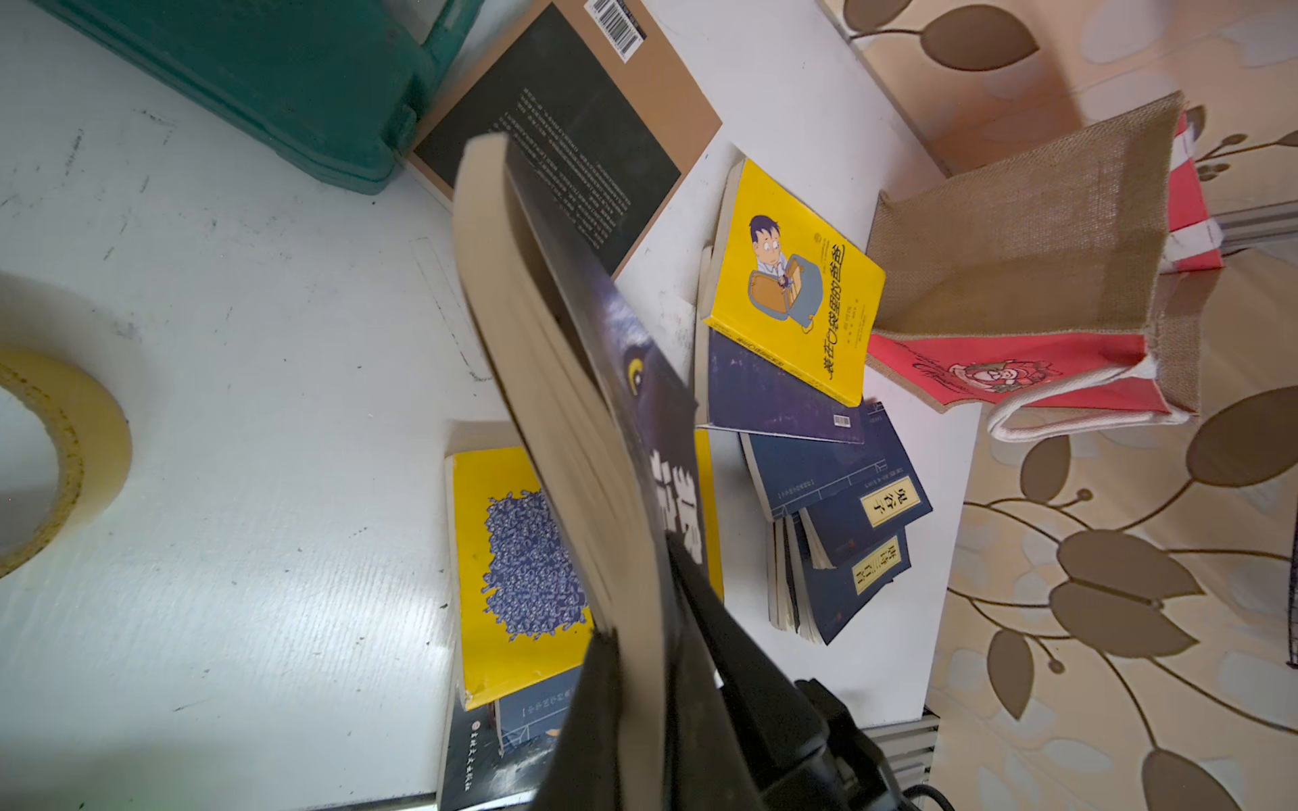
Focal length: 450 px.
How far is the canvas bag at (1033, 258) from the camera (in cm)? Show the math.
Actual size ~ 27.4 cm
Edges: (1006, 159), (1081, 431)
Apparent size = sqrt((1081 - 1006)**2 + (431 - 159)**2) = 282 px
Depth = focal length * actual size / apparent size = 450 * 27.4 / 282 = 43.7 cm
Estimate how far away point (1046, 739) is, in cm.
61.6
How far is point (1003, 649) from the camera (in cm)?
67.7
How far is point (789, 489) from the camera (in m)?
0.425
